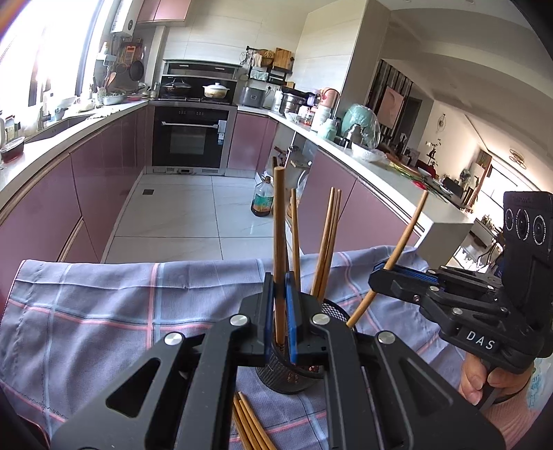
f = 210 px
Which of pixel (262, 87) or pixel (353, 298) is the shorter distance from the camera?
pixel (353, 298)
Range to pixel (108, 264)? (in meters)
0.25
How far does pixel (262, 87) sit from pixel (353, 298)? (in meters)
2.65
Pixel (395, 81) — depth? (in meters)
2.69
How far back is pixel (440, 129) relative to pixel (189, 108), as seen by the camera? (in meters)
1.64
